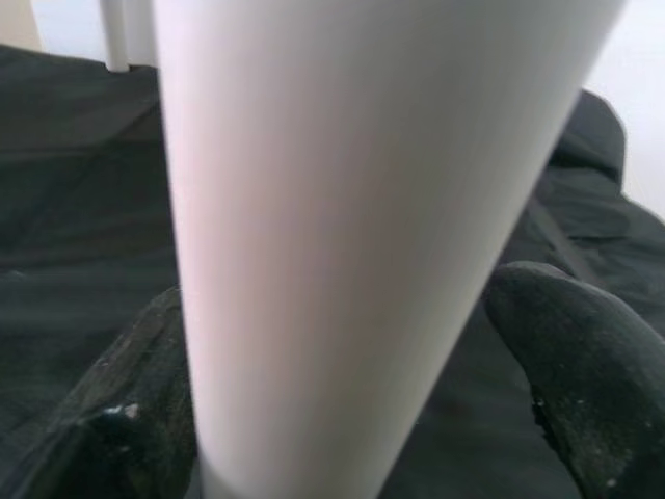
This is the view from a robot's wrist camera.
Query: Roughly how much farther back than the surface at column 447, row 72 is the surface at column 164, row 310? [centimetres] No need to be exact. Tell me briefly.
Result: Approximately 3cm.
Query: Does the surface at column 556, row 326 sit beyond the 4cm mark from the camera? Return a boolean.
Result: True
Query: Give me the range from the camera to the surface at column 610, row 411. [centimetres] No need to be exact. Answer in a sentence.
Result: It's 6cm away.
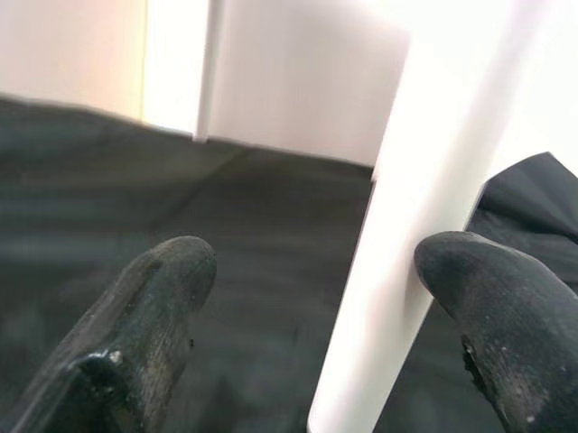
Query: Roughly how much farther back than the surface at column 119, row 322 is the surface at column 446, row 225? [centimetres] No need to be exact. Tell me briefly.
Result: Approximately 4cm.
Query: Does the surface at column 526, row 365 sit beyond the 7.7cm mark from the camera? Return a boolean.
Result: False
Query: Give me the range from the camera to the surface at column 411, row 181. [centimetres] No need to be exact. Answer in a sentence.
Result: It's 10cm away.
